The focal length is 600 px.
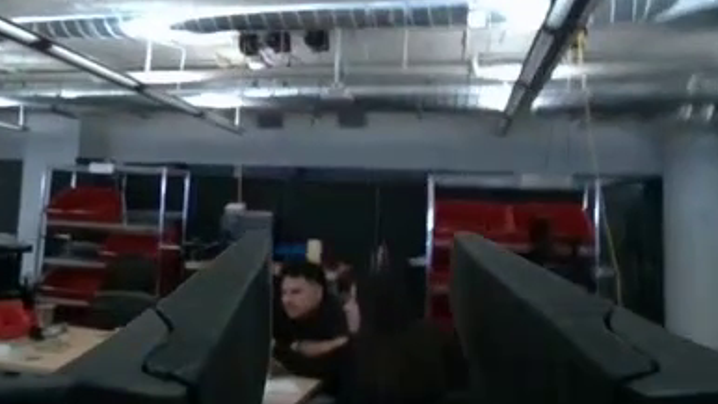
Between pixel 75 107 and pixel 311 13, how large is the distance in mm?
2567

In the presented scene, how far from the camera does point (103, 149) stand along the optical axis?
5043mm

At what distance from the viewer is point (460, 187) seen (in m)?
4.939

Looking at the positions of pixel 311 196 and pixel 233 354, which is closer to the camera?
pixel 233 354

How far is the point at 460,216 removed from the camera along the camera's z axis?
188.68 inches

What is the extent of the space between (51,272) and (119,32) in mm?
2128

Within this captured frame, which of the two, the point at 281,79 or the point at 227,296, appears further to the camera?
the point at 281,79

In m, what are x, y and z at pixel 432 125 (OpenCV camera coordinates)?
(0.610, -0.651, 5.140)

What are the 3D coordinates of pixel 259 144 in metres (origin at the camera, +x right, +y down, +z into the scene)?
(-0.857, -0.495, 5.079)

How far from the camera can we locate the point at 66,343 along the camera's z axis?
8.755 ft

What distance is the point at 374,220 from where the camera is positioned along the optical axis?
4913mm

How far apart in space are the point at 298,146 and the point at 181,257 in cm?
133.8

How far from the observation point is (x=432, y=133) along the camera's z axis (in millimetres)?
5131

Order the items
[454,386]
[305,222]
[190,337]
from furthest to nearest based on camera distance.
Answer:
1. [305,222]
2. [454,386]
3. [190,337]

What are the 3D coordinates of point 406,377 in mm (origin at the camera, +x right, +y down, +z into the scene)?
(150, 571, 2038)

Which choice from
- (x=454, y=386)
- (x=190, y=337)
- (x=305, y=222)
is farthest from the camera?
(x=305, y=222)

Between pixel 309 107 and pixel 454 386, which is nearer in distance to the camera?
pixel 454 386

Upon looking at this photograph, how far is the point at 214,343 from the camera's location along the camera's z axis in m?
0.066

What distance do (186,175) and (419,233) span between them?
198.9cm

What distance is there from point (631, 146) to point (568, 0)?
2.905 m

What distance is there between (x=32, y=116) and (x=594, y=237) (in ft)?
15.600

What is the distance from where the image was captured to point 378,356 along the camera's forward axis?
2117 mm

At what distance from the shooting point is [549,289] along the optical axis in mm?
83
